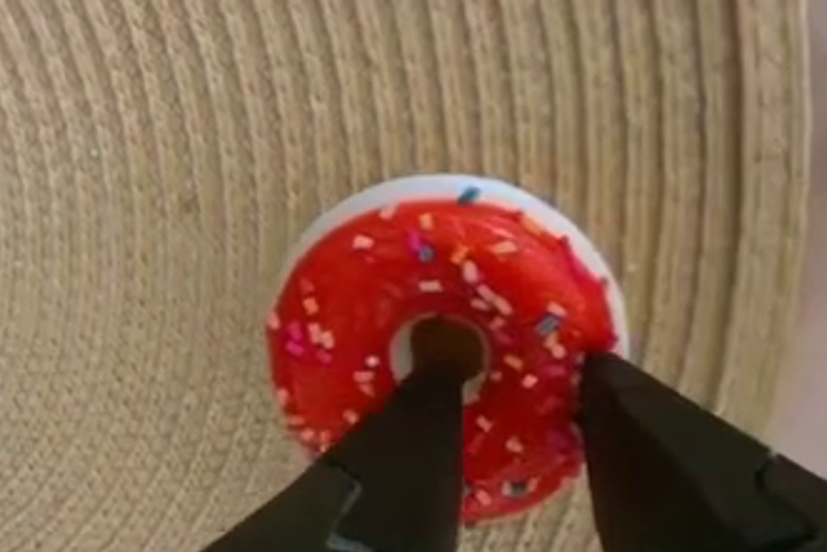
1. Tell me the up/down offset of the small red sprinkled donut relative to the end effector's line of sight in the wrist image. Give it in inches.
0.9 inches up.
2. What left-right shift would put the TCP in line with the small red sprinkled donut? Give it in inches.
0.5 inches to the left.
